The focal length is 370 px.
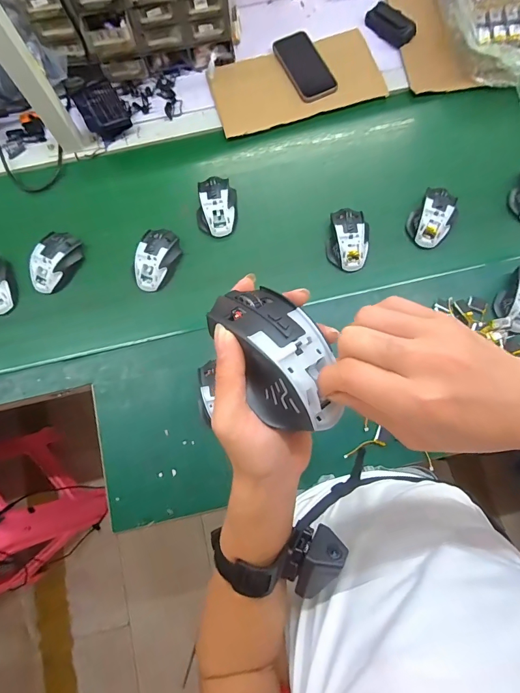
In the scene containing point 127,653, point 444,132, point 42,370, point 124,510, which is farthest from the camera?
point 127,653

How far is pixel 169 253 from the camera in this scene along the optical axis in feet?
2.239

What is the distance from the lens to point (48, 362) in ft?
2.158

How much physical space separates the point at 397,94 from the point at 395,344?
0.810 meters

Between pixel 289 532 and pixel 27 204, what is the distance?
81.8cm

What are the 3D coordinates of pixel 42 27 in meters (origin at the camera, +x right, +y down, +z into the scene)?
(-0.388, -0.569, 0.687)

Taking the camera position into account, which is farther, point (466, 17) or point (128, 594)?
point (128, 594)

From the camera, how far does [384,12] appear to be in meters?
0.797

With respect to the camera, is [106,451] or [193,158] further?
[193,158]

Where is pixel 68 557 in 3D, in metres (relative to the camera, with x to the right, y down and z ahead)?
(-0.685, 0.755, 1.315)

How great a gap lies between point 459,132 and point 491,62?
0.126 metres

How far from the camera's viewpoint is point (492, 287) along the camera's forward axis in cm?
66.8

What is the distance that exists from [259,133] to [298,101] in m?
0.096

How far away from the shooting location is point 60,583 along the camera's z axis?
4.262ft

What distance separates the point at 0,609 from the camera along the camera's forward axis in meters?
1.266

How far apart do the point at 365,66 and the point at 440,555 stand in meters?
0.894

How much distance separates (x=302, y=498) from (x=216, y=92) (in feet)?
2.581

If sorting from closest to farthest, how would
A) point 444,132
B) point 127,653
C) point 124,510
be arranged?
point 124,510
point 444,132
point 127,653

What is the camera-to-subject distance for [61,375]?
2.161 ft

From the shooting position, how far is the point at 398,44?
79.8 centimetres

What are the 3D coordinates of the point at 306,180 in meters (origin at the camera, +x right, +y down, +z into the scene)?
(0.094, -0.331, 0.754)

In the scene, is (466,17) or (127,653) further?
(127,653)

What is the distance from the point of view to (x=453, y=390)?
186 millimetres
